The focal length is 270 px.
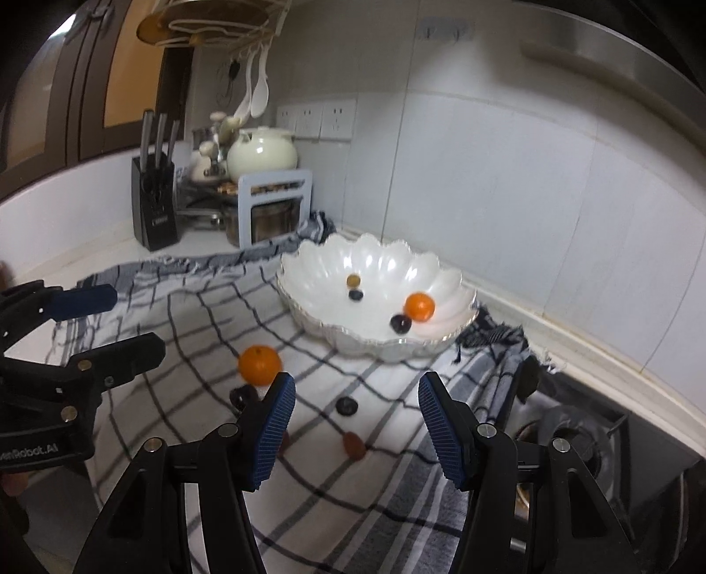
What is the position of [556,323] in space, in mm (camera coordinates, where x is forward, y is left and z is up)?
(382, -349, -36)

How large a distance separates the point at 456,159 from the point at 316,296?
32.6cm

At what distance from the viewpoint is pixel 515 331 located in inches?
13.62

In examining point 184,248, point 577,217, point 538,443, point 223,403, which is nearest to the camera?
point 538,443

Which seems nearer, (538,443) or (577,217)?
(538,443)

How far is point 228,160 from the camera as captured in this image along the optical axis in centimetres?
49.1

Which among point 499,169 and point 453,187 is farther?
point 453,187

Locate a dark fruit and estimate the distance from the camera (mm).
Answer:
(347,405), 260 mm

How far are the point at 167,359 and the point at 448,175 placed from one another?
1.666 feet

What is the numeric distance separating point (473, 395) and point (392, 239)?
34.8 cm

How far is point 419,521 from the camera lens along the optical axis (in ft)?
0.525

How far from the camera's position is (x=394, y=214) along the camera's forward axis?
50.8 centimetres

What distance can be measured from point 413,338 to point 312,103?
1.817 feet

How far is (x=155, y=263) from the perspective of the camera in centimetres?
44.6

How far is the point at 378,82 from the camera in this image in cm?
39.9

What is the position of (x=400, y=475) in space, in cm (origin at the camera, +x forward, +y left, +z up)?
(19.8, -3.8, -14.7)

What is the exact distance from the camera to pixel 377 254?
1.616 ft

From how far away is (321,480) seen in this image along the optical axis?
7.82 inches
